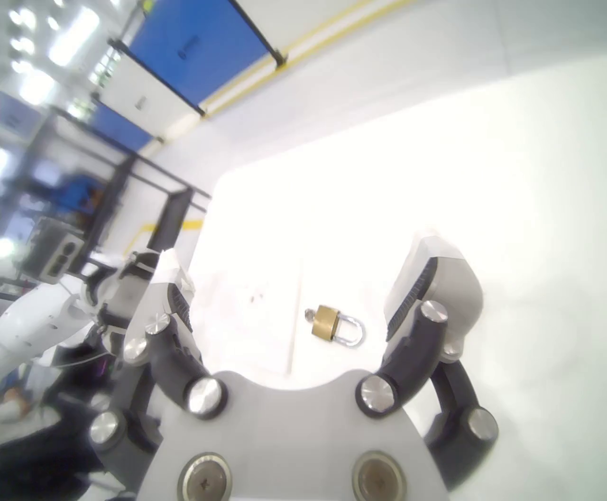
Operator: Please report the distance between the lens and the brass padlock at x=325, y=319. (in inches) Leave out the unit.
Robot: 12.7
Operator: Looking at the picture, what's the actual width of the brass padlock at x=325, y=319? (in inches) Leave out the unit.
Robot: 1.7
